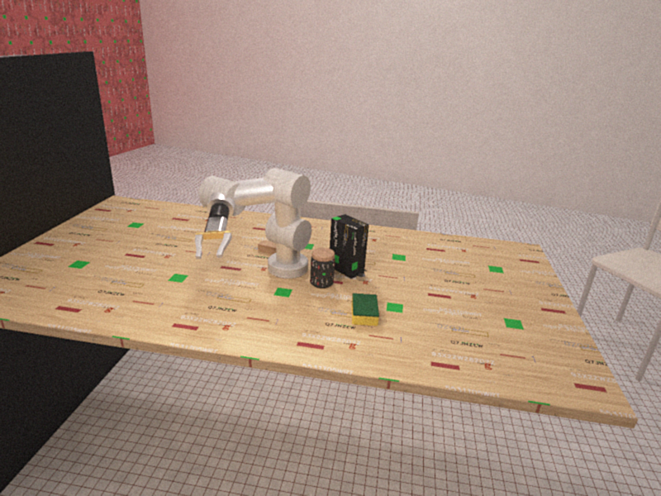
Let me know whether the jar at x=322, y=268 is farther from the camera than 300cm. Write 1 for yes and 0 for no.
0

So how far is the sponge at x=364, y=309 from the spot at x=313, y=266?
21cm

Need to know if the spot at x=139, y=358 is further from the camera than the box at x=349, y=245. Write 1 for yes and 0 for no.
1

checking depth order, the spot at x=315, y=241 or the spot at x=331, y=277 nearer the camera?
The spot at x=331, y=277

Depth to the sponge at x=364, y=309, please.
121cm

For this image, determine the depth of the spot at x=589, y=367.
110cm

